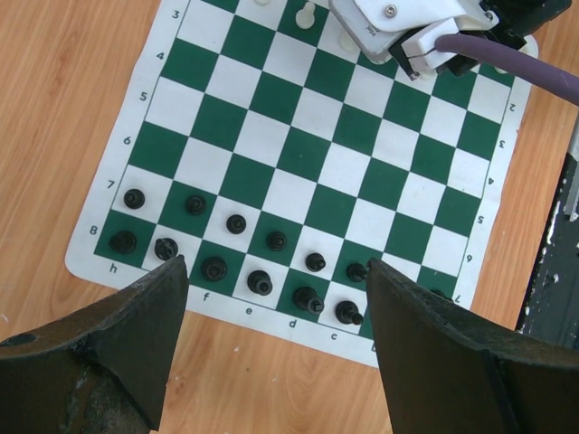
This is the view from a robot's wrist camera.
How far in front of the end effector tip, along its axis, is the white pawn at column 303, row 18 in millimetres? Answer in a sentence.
The remaining forward travel before the fingers are even with the white pawn at column 303, row 18 is 259 mm.
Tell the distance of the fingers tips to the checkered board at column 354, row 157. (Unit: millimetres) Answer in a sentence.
Measured at the fingertips, my distance to the checkered board at column 354, row 157 is 209 mm.
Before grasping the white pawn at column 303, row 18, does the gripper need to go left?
No.
